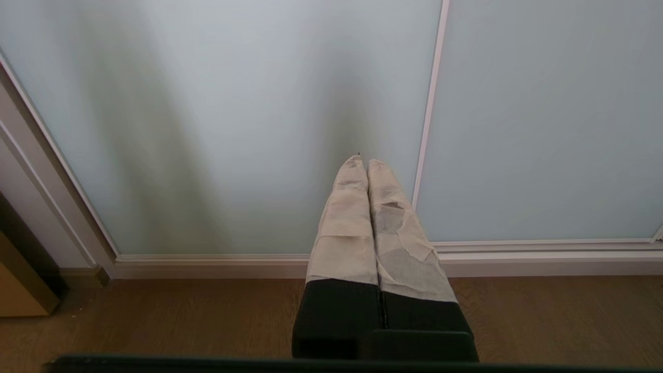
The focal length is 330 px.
The spot at (458, 100) vs the spot at (592, 201): is the first one farther from the camera?
=> no
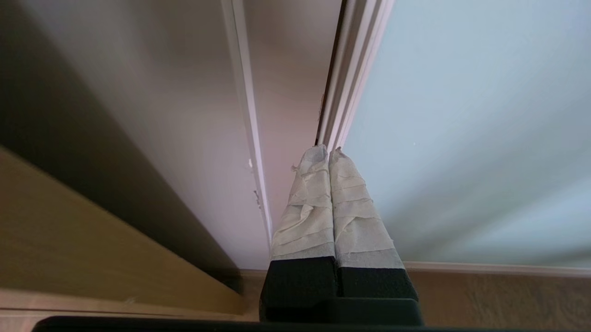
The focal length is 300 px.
The spot at (477, 66) vs the spot at (573, 184): is the first one farther from the camera?
=> no
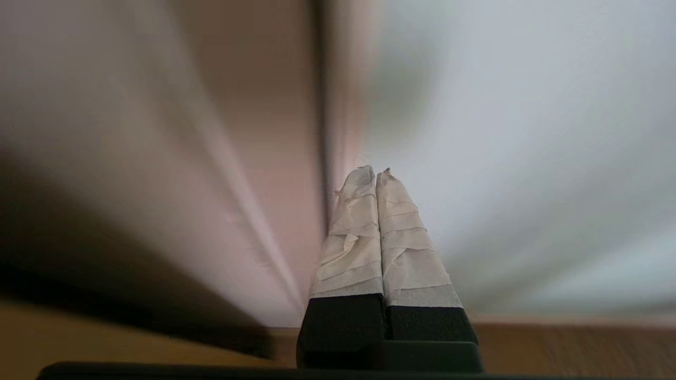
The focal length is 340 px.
The spot at (533, 44) vs the spot at (638, 161): is the first one farther from the camera?
=> no
